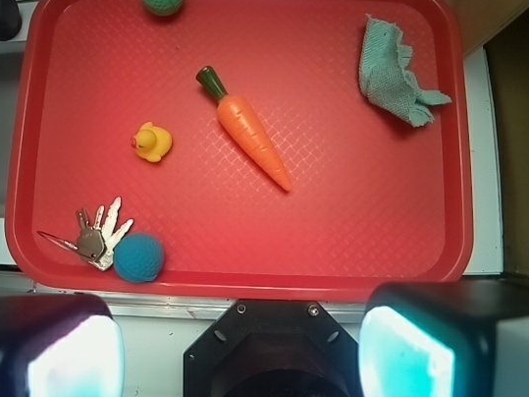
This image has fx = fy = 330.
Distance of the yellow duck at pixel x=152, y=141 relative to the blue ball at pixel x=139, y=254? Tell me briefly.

Just about 96mm.

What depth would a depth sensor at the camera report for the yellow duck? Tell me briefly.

Maybe 277mm.

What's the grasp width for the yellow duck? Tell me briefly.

I'd estimate 30mm.

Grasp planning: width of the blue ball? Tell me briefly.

Roughly 39mm.

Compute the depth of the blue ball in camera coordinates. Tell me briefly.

About 255mm from the camera.

